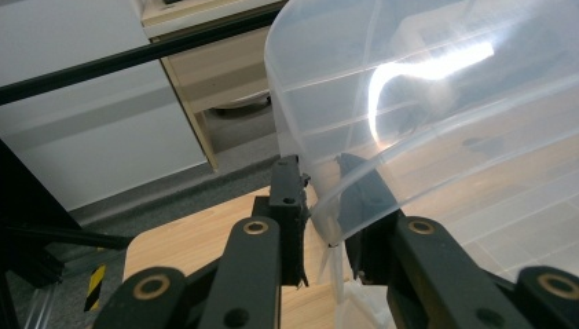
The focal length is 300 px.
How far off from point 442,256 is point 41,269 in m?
1.472

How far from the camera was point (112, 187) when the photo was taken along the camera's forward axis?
138.9cm

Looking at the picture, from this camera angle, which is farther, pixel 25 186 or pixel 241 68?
pixel 241 68

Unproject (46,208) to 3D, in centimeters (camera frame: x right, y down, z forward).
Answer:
(-90.1, 16.3, 109.5)

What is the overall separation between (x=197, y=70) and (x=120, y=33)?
30.0 centimetres

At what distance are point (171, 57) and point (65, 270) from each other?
960mm

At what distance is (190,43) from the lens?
2.892 ft

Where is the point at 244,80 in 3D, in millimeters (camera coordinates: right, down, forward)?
(-205, -378, 1343)

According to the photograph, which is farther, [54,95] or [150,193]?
[150,193]

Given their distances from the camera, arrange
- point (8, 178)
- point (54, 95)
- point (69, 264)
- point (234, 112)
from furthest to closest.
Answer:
point (234, 112), point (69, 264), point (54, 95), point (8, 178)

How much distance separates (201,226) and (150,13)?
3.553 feet

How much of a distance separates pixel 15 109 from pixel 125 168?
43.5 cm

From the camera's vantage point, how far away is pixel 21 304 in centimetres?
110.4

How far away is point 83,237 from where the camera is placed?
3.747 feet

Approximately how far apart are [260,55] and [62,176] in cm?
101.0

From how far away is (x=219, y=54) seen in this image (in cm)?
124.9

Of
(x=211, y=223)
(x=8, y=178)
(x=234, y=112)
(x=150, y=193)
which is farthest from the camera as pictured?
(x=234, y=112)

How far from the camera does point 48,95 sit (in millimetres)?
1102

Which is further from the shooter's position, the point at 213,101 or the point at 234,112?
the point at 234,112

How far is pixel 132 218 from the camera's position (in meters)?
1.375

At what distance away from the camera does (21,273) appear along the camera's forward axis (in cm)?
109.2

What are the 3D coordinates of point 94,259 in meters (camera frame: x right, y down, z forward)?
(-0.797, 0.387, 1.209)

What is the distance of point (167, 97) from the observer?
124.7cm
